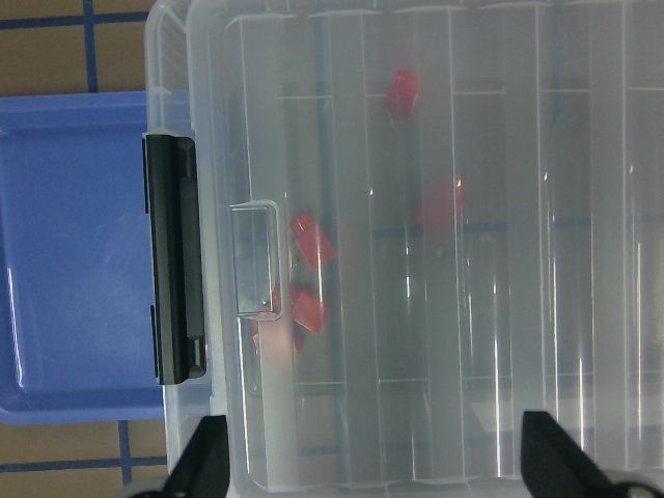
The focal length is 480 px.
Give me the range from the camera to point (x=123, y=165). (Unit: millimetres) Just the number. 501
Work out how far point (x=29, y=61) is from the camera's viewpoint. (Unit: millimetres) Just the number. 493
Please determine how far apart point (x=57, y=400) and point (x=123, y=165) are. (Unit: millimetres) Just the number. 259
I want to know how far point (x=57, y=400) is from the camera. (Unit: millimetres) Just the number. 509
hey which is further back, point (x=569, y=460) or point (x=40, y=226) point (x=40, y=226)
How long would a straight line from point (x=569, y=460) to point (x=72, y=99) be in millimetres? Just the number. 518
